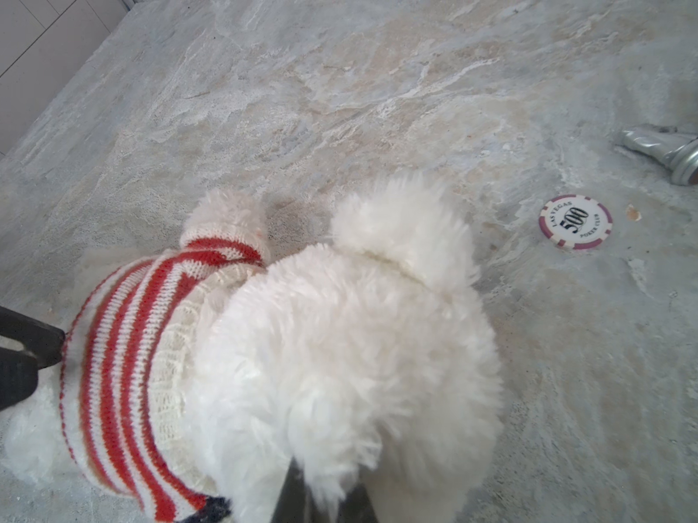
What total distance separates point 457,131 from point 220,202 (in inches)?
8.38

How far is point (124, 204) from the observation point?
0.316 m

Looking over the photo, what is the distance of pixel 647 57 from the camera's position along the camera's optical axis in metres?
0.277

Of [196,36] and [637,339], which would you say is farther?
[196,36]

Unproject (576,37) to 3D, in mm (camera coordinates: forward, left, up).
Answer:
(302, -199, 185)

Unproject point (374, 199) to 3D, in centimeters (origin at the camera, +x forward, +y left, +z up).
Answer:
(10.2, -0.8, 1.9)

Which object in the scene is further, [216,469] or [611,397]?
[611,397]

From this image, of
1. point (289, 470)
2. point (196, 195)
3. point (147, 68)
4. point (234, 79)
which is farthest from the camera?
point (147, 68)

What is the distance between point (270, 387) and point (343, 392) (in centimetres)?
2.4

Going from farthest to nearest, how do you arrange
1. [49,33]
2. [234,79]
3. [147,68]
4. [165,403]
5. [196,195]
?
[49,33]
[147,68]
[234,79]
[196,195]
[165,403]

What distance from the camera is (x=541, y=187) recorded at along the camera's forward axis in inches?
9.46

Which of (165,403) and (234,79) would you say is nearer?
(165,403)

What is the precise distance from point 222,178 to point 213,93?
0.146 meters

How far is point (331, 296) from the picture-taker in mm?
88

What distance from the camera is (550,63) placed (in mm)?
293

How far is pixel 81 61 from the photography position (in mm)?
545

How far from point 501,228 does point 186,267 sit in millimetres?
212

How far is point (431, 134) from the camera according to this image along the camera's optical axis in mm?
282

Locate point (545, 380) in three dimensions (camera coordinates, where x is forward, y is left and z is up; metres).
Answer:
(0.183, -0.114, -0.066)

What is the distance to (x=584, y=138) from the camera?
0.831ft

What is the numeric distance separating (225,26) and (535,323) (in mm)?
537

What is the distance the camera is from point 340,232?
111mm

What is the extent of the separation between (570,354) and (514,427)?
5.3 cm
